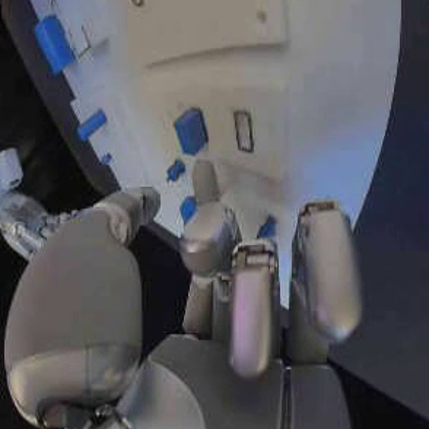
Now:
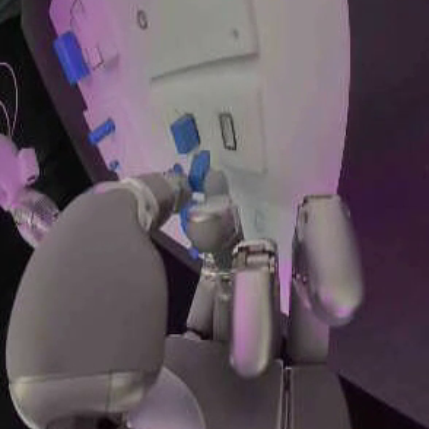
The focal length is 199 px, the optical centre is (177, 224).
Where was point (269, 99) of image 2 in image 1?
[296, 99]
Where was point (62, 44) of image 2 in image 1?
[44, 30]
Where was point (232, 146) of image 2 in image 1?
[248, 148]
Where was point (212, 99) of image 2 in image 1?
[226, 94]
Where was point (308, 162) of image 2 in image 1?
[336, 172]
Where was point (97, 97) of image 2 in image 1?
[85, 86]
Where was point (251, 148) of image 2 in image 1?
[271, 151]
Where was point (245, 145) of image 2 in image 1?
[264, 147]
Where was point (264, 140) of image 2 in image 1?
[287, 144]
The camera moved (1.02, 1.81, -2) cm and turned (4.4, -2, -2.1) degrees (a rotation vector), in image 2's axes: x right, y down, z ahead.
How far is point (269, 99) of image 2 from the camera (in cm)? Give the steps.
In image 1: (296, 99)
Lens distortion: too large to triangulate
Estimated depth ≈ 10.6 cm
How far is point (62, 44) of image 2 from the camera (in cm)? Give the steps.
In image 1: (44, 30)
Lens distortion: too large to triangulate
Estimated depth ≈ 20.2 cm
